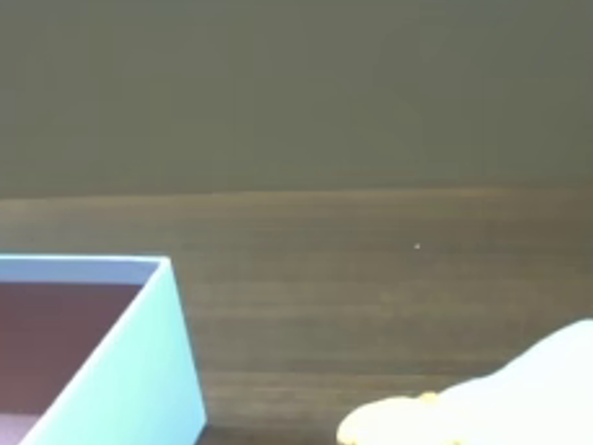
What is the depth value of the spot at pixel (x=454, y=84), in cm? Roughly is fine. About 59 centimetres.
Which one is more in the foreground, the spot at pixel (x=273, y=252) or the spot at pixel (x=133, y=309)? The spot at pixel (x=133, y=309).
In this picture, how far from the camera is the spot at pixel (x=97, y=402), in cm? Roughly is fine. About 32 centimetres.
I'd like the distance from the camera to the spot at pixel (x=91, y=423). Use cm. Roughly is fine. About 32 centimetres.
From this vantage point, how far off is the spot at pixel (x=312, y=239), in cm? Roughly is fine. About 58 centimetres.
distance camera the spot at pixel (x=299, y=252)
Use cm. Roughly is fine. About 56 centimetres.
